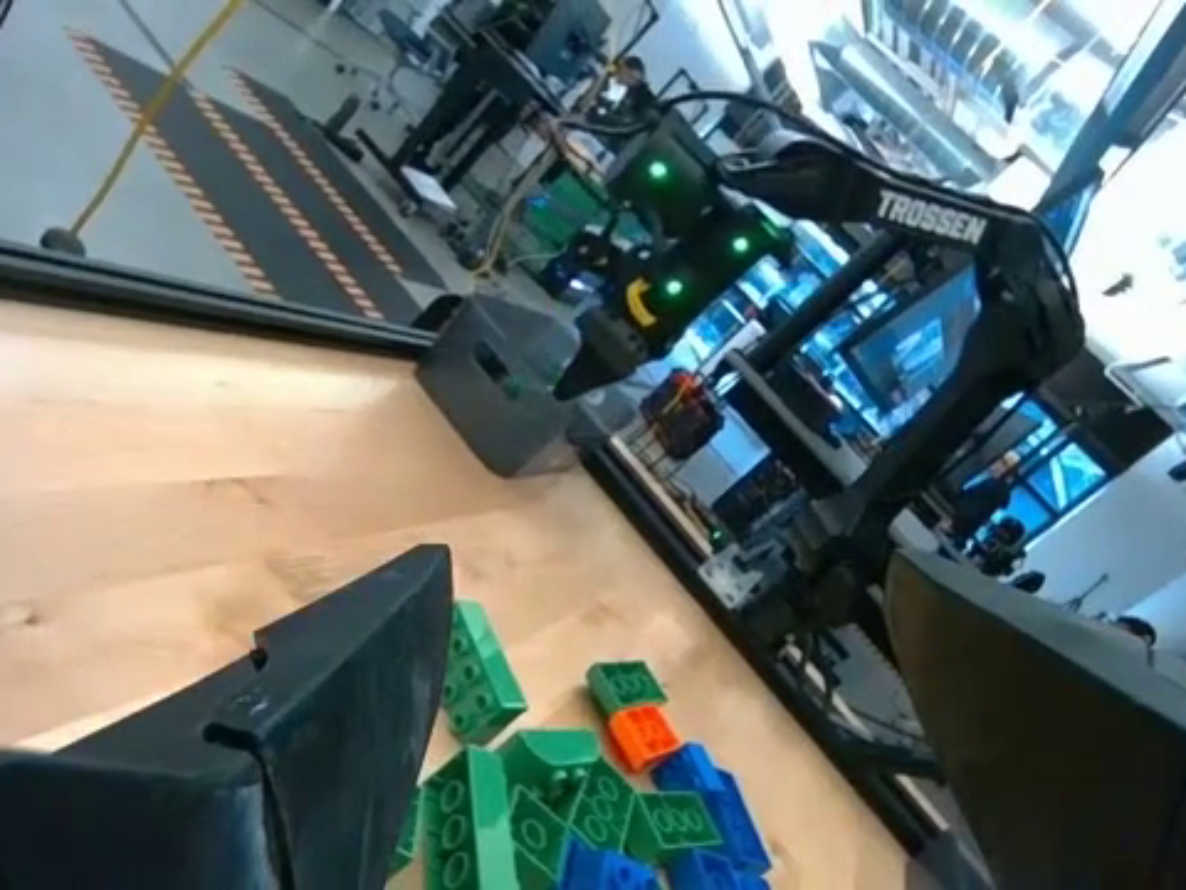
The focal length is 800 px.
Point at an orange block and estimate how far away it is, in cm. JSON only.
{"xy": [638, 728], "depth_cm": 48.1}
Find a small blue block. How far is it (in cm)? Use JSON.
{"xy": [742, 849], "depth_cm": 46.6}
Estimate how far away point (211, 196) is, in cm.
285.0
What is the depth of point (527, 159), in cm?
477.7
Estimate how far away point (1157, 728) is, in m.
0.061
